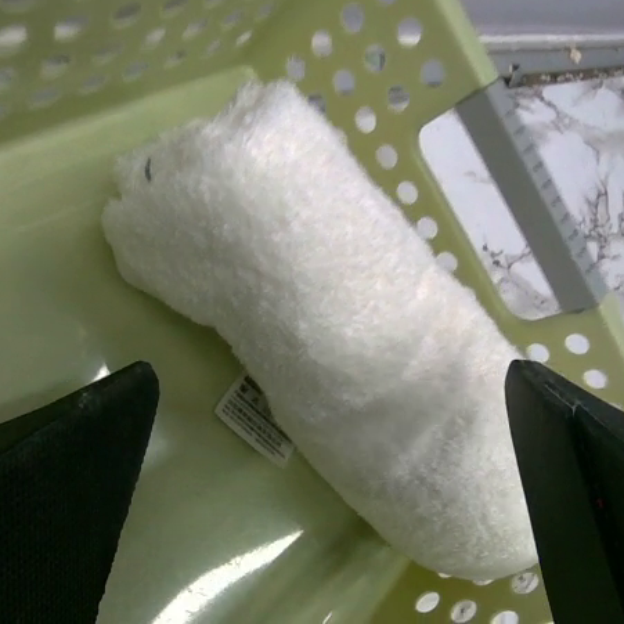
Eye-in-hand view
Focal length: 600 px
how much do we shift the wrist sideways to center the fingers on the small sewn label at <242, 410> 0.03 m to the left
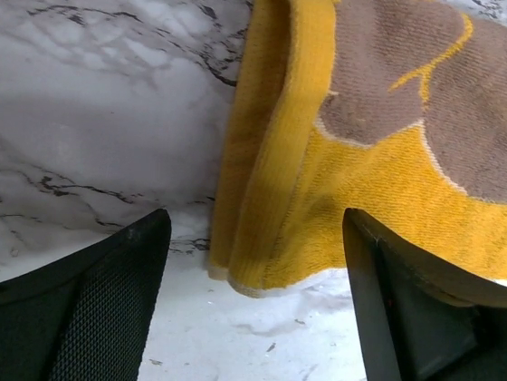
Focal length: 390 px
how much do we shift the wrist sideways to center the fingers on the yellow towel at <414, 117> 0.06 m to the right
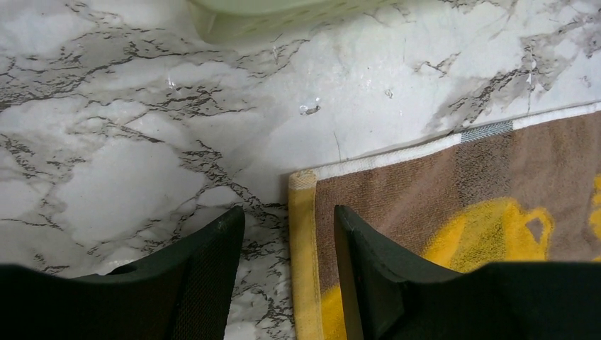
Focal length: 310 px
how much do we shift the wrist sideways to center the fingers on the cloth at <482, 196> 0.13 m to the right
